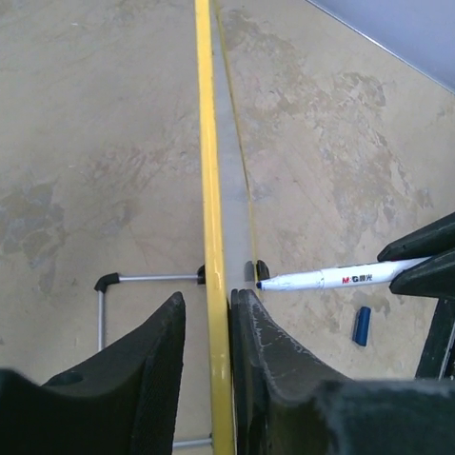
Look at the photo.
Range to the white marker at <376, 273> in metres?
0.191 m

what sideways move puts the gripper in line with the white marker at <376, 273> in metres?
right: 0.074 m

Relative to the TCP, is the blue cap at <362, 317> off to the right?
yep

Approach-axis distance from fingertips to the blue cap at <362, 317>, please. (in metres)
0.142 m

